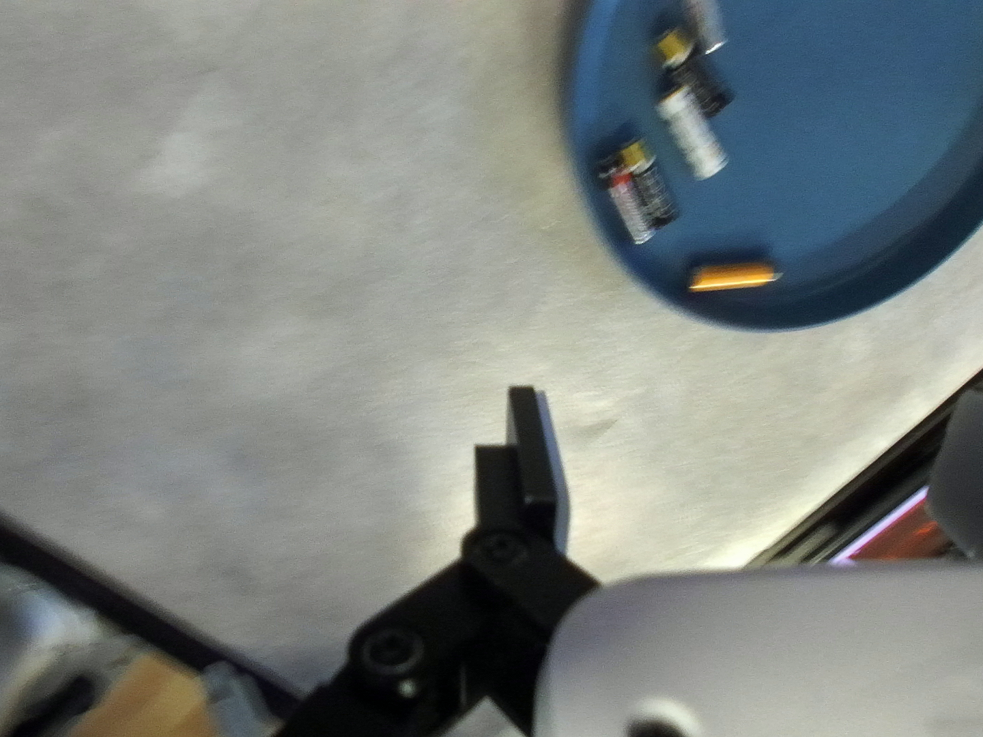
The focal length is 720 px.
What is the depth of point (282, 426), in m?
0.44
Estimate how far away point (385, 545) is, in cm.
48.0
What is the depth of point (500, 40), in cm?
36.8
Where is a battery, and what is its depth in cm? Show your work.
Pixel: (679, 111)
Edges: (669, 93), (714, 173)
Apparent span = √((714 - 669)² + (173 - 93)²) = 92 px
True span ≈ 5.0 cm
Depth = focal length × true span / apparent span = 720 × 5.0 / 92 = 39.1 cm
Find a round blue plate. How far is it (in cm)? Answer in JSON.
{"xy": [879, 123], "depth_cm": 39.1}
